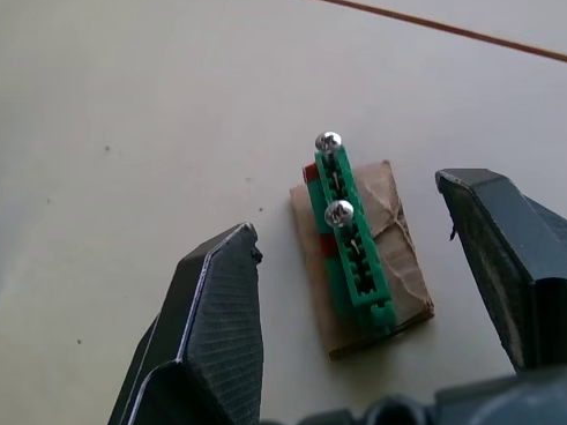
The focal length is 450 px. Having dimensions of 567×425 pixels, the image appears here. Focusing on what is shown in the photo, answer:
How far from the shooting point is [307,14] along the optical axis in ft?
0.613

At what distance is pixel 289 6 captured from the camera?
19.4 cm

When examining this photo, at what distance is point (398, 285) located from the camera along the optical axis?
0.112 metres

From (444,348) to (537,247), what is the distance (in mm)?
51

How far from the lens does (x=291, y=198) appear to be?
14.2cm

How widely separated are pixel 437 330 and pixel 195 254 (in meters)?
0.063

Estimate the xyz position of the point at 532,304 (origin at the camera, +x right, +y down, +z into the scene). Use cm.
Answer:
(3.5, 1.3, 6.3)

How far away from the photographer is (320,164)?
0.123m

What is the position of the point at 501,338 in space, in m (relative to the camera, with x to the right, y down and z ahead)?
(0.038, 0.022, 0.077)

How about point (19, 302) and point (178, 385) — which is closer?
point (178, 385)

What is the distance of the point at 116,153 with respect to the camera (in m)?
0.180

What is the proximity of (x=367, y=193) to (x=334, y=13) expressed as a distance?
0.309 feet

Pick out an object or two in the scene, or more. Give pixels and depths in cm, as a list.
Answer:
- green screw strip (351, 237): 11.1 cm

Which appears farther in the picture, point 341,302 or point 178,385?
point 341,302

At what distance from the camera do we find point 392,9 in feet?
0.561

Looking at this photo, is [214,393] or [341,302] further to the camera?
[341,302]

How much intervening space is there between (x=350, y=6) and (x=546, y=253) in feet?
0.485

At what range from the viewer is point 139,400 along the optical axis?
0.063 m
